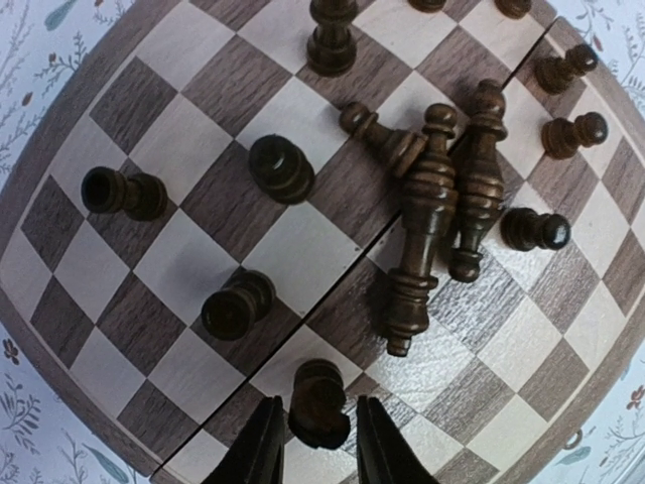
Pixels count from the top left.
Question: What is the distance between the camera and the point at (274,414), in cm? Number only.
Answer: 7.9

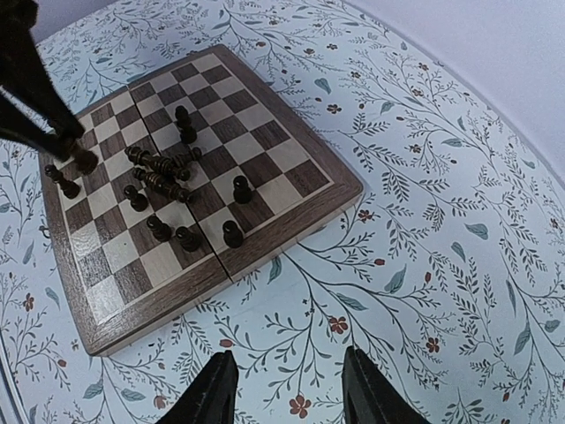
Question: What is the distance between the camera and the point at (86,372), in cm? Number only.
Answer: 20.6

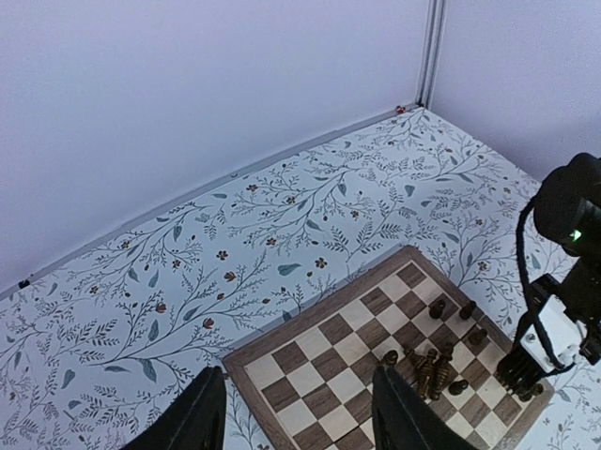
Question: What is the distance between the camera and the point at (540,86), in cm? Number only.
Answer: 49.2

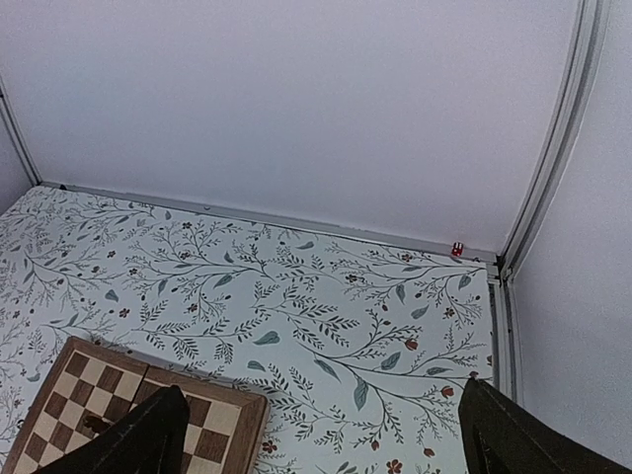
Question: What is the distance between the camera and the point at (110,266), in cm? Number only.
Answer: 48.4

